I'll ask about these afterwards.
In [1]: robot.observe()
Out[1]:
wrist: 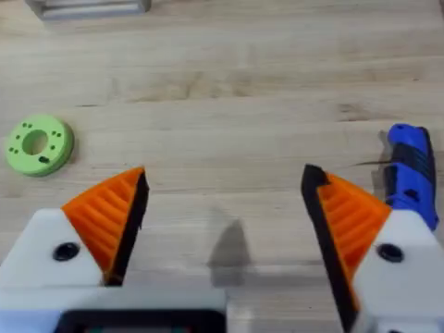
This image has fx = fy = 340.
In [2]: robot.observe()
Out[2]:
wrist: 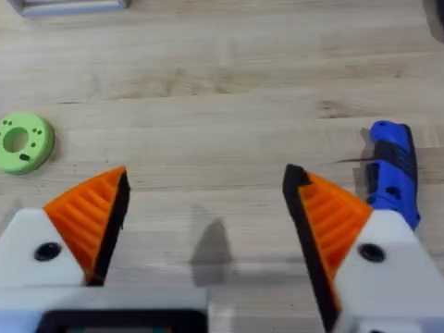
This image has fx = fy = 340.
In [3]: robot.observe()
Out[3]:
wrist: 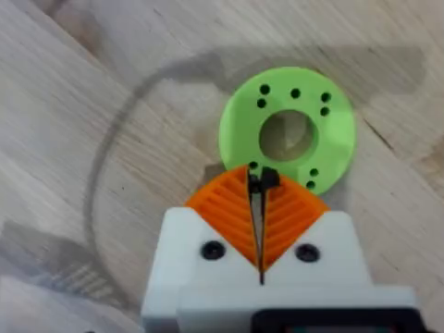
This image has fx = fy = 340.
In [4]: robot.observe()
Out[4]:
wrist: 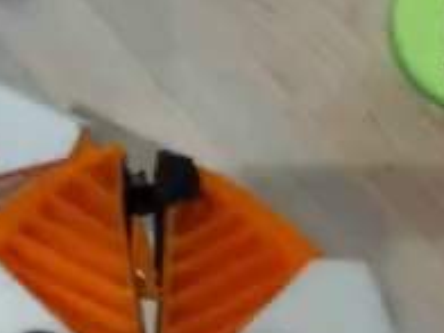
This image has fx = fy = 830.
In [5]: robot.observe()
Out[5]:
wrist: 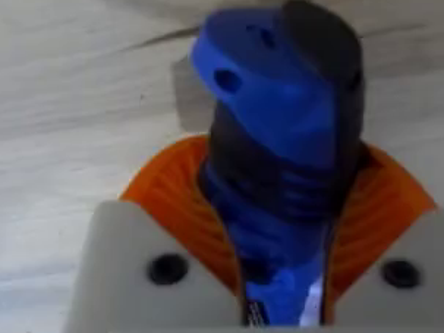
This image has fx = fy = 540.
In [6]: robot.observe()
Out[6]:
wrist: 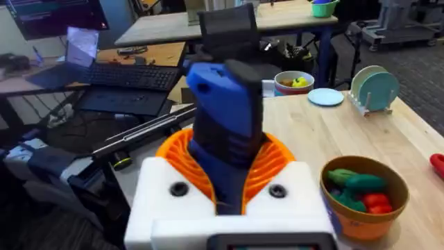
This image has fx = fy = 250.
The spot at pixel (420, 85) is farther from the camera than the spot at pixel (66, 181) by 2.247 meters.
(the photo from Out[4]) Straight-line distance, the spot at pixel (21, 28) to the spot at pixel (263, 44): 0.127 meters.
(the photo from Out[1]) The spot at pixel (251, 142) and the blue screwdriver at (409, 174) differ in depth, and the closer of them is the blue screwdriver at (409, 174).
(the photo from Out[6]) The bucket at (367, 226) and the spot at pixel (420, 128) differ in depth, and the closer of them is the bucket at (367, 226).
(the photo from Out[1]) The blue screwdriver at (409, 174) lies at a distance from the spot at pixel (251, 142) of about 0.187 meters.
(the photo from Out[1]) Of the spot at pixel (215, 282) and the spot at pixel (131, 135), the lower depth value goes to the spot at pixel (215, 282).
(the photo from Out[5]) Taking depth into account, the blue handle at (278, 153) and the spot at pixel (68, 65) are 0.092 meters apart.
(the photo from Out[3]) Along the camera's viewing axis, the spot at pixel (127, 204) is 0.245 meters out.
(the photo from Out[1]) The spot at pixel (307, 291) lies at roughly 0.383 meters from the camera.
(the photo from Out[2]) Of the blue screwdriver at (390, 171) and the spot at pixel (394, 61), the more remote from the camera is the spot at pixel (394, 61).
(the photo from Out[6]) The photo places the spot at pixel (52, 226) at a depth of 1.535 meters.
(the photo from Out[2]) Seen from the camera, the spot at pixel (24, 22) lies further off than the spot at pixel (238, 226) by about 0.119 meters.
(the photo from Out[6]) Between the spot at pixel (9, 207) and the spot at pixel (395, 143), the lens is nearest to the spot at pixel (395, 143).
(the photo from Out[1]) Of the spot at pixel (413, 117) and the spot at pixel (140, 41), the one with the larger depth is the spot at pixel (140, 41).
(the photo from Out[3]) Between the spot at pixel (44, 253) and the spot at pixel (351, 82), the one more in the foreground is the spot at pixel (351, 82).
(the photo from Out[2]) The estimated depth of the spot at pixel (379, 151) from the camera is 0.401 meters.
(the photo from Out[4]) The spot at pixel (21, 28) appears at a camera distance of 0.427 meters.
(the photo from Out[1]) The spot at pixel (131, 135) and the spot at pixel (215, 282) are 0.226 meters apart.
